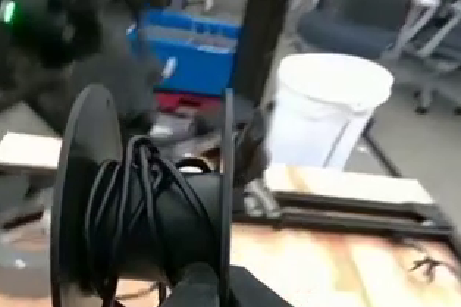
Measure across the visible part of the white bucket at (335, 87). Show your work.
Physical size: about 36.7 cm
Edge pixels: (275, 103), (368, 118)
Apparent size = sqrt((368 - 275)^2 + (118 - 103)^2) = 94 px
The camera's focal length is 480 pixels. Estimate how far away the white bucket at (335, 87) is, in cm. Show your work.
Depth = focal length * physical size / apparent size = 480 * 36.7 / 94 = 187.4 cm
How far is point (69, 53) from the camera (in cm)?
30.3
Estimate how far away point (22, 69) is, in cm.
30.0
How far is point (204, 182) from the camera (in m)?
0.125
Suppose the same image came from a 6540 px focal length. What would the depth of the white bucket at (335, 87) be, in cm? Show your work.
Depth = focal length * physical size / apparent size = 6540 * 36.7 / 94 = 2553.4 cm
